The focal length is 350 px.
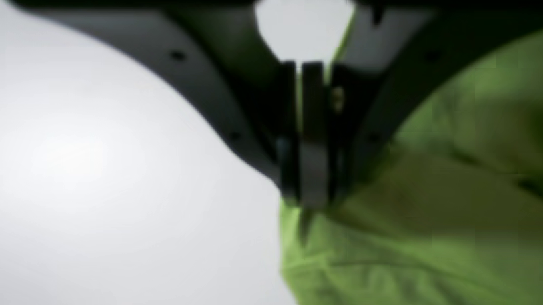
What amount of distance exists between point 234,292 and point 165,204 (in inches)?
2.06

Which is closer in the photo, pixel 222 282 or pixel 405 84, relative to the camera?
pixel 405 84

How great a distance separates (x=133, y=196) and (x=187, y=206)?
0.027 meters

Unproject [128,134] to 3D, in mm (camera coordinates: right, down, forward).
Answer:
(-71, -9, 186)

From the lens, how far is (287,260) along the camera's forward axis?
0.155 metres

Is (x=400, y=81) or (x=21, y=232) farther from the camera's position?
(x=21, y=232)

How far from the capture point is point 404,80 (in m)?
0.060

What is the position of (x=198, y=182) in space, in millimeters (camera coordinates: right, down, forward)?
(-35, 14, 175)

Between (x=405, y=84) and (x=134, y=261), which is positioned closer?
(x=405, y=84)

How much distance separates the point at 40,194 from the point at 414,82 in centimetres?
18.4

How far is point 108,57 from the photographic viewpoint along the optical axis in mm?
199

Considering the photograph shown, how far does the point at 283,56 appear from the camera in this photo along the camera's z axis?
7.38 inches

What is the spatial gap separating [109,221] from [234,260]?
2.43 inches

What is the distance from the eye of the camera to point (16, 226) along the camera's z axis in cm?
18.0

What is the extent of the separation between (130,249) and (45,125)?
78 mm

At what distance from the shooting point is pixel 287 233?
0.525 ft

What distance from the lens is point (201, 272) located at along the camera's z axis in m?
0.164

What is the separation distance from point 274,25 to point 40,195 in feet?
0.466

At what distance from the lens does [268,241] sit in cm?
16.3

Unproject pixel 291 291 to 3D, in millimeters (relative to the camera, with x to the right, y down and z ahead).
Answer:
(9, 60, 154)

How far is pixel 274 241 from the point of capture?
16.3cm
